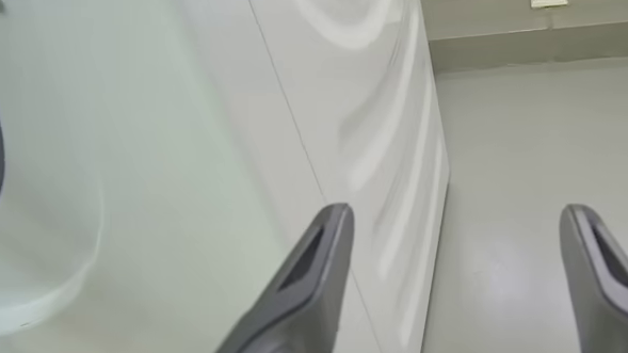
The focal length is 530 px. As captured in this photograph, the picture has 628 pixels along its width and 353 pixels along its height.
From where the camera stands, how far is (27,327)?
0.425 m

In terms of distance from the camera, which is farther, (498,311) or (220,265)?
(498,311)

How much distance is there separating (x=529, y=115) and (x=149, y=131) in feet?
2.497

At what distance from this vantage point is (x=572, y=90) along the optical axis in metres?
0.895

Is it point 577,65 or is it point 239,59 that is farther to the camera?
point 577,65

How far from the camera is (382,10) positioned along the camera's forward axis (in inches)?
18.95

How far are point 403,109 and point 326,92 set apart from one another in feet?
0.669

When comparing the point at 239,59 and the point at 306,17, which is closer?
the point at 239,59

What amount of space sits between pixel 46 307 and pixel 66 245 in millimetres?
67

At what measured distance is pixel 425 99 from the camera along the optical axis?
25.90 inches

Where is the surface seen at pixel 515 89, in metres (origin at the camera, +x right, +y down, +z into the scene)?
(0.381, -0.170, 0.958)

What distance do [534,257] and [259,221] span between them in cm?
46.0

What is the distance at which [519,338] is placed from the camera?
21.39 inches

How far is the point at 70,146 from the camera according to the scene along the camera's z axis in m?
0.311

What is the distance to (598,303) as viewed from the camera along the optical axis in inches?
3.03

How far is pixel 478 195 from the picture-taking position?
0.751m

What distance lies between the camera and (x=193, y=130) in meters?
0.257

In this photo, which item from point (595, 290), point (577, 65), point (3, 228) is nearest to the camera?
point (595, 290)

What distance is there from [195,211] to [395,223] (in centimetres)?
23.8

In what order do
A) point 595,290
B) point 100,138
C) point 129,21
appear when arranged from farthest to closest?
point 100,138 > point 129,21 > point 595,290

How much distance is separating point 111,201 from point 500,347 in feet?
1.386

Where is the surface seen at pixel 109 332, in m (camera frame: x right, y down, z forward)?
(-0.137, 0.107, 0.398)

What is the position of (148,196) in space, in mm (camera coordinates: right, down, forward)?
(-83, 11, 296)
